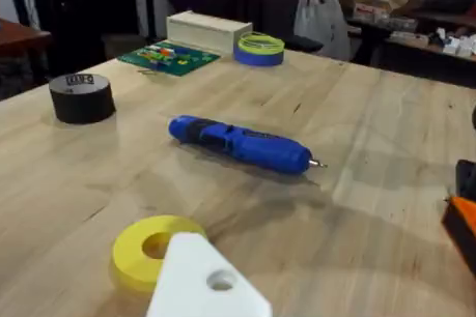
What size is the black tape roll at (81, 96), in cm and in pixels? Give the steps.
True size ≈ 8.4 cm
Opposite edges: (53, 104), (111, 92)
Apparent size = √((111 - 53)² + (104 - 92)²) = 59 px
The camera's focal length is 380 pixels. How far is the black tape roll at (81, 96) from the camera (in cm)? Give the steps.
Depth = focal length · true size / apparent size = 380 · 8.4 / 59 = 54.1 cm
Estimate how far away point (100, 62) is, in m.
2.39
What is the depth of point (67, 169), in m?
0.47
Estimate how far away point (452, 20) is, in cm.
172.1
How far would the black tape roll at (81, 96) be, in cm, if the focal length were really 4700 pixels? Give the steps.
Depth = focal length · true size / apparent size = 4700 · 8.4 / 59 = 669.2 cm
